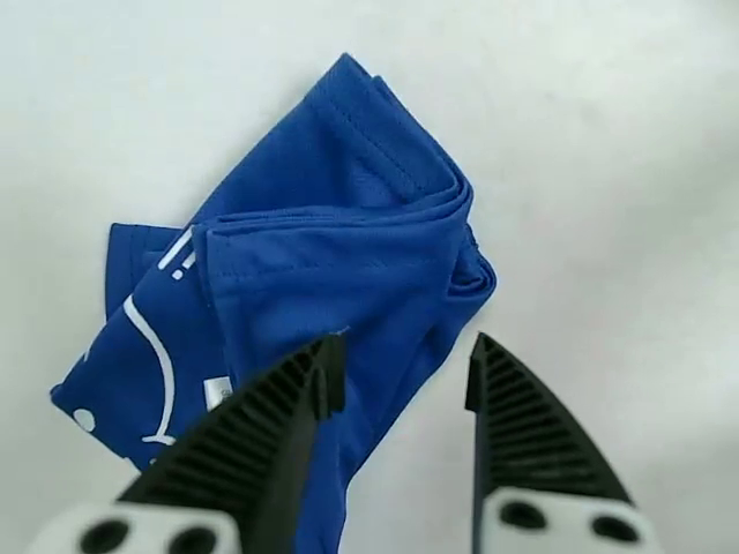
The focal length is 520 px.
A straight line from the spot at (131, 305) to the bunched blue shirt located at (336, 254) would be 3 inches long.
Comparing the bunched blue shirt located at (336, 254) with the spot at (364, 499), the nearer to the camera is the bunched blue shirt located at (336, 254).
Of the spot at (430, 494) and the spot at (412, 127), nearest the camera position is the spot at (412, 127).
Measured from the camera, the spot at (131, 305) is 7 inches away.
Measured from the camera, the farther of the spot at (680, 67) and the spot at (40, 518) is the spot at (40, 518).
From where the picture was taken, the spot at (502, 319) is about 8 inches away.
